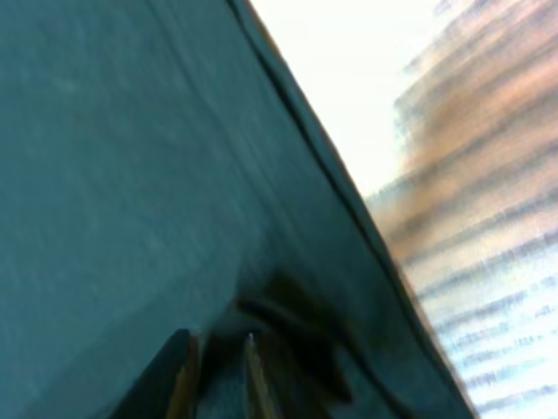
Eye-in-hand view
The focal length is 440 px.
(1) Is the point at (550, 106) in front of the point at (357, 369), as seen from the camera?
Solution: yep
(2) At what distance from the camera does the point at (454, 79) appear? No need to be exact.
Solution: about 98 millimetres
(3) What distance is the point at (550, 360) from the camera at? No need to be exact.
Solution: about 109 millimetres
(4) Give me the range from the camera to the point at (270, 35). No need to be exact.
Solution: about 104 millimetres
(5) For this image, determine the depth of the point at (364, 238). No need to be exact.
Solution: about 110 millimetres
